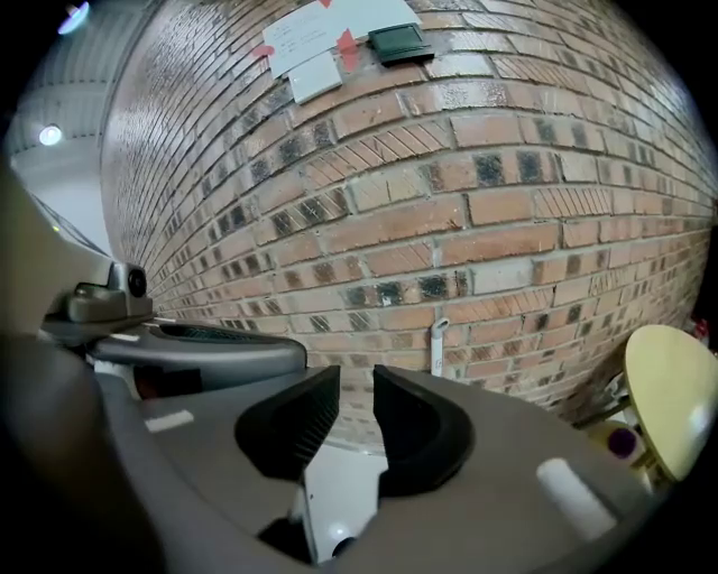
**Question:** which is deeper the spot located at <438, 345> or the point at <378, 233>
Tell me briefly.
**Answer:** I'd go with the spot located at <438, 345>.

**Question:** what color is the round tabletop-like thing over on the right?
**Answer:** it's a pale yellow.

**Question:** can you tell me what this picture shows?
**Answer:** it's a wide fisheye view from a gripper with two black fingers facing a brick wall, with some papers stuck up at the top, a round yellow surface on the right and ceiling lights at the top left.

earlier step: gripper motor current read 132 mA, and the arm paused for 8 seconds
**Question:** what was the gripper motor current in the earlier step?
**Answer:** 132 mA

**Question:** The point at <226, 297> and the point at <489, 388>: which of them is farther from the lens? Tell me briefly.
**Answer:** The point at <226, 297> is the farther one.

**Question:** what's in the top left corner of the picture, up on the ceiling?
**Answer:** those are round ceiling lights, lit up.

